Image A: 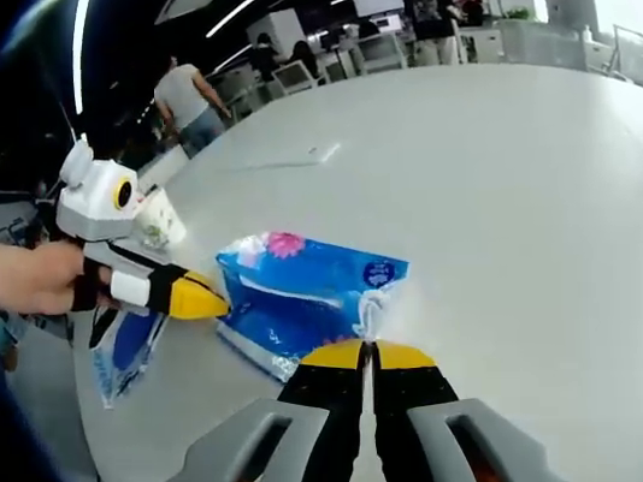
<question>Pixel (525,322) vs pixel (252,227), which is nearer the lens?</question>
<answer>Pixel (525,322).</answer>
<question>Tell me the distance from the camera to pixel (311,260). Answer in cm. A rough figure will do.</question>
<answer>19 cm.</answer>
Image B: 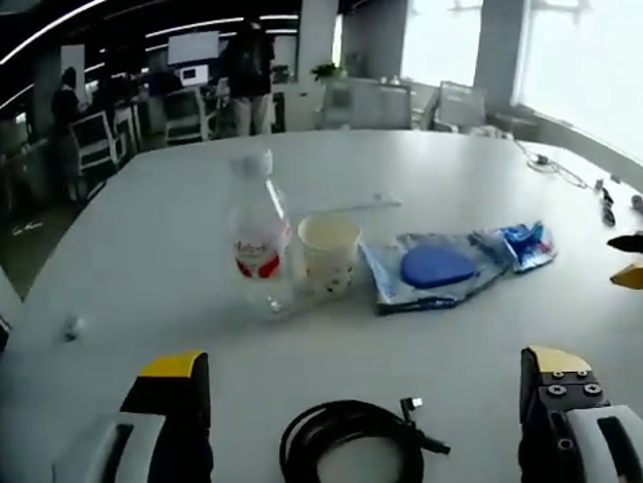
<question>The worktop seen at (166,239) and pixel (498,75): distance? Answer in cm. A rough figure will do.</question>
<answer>303 cm.</answer>
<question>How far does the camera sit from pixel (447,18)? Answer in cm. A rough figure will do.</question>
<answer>255 cm.</answer>
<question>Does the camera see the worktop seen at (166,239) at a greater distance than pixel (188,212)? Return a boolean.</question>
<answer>False</answer>
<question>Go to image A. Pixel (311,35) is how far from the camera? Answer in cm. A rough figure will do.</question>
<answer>276 cm.</answer>
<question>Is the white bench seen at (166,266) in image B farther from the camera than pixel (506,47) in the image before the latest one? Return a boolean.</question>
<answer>False</answer>
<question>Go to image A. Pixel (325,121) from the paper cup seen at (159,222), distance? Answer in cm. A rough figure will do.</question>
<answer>35 cm.</answer>
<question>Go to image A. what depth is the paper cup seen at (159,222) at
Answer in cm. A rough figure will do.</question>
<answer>32 cm.</answer>
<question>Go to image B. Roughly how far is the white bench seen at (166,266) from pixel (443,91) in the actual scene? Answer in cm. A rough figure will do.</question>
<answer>213 cm.</answer>
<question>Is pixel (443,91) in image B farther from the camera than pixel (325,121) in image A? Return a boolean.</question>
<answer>True</answer>
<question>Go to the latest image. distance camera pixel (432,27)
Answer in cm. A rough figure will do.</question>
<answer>287 cm.</answer>
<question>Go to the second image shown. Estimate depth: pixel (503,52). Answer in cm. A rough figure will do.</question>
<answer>188 cm.</answer>
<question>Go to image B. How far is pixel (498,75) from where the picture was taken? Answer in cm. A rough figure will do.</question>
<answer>205 cm.</answer>
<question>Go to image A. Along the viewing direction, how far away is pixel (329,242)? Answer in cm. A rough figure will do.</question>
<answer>21 cm.</answer>
